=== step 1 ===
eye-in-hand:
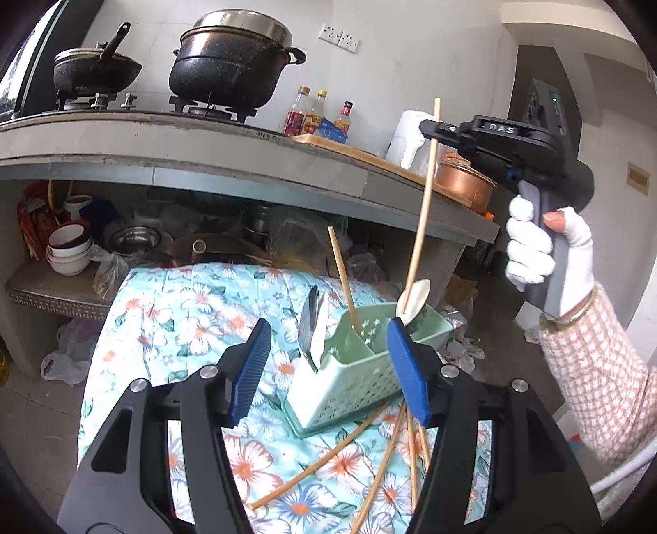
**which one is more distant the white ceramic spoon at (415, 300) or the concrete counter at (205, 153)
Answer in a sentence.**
When the white ceramic spoon at (415, 300) and the concrete counter at (205, 153) are compared by camera distance, the farther is the concrete counter.

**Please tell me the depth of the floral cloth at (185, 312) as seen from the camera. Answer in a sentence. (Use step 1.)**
Relative to the camera, the floral cloth at (185, 312) sits at a depth of 32.5 centimetres.

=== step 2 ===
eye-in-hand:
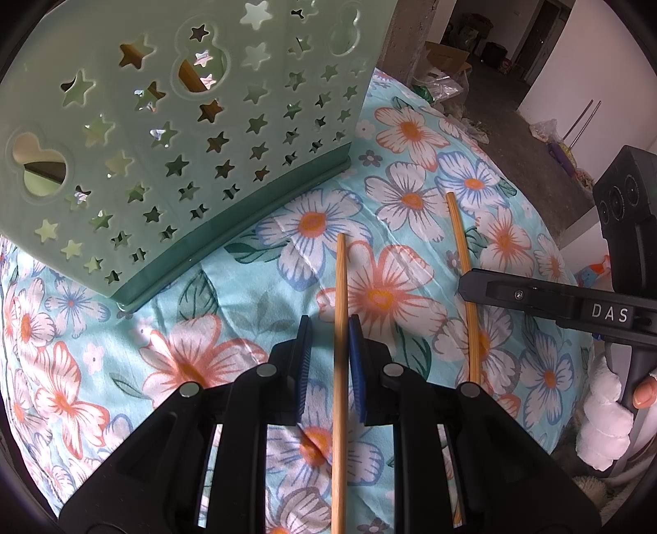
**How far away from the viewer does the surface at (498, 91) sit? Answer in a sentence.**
Along the camera's viewing axis, the surface at (498, 91) is 176.7 centimetres out.

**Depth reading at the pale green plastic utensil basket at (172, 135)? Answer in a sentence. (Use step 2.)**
Seen from the camera, the pale green plastic utensil basket at (172, 135) lies at a depth of 6.6 centimetres.

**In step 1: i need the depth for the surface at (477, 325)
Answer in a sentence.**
The camera is separated from the surface at (477, 325) by 181.4 centimetres.

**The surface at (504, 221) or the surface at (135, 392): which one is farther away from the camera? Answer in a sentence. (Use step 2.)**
Between the surface at (504, 221) and the surface at (135, 392), the object deeper in the scene is the surface at (504, 221).

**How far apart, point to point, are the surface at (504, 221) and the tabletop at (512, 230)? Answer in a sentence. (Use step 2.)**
Taking depth into account, the surface at (504, 221) and the tabletop at (512, 230) are 1.1 centimetres apart.

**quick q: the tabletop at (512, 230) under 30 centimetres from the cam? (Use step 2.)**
yes

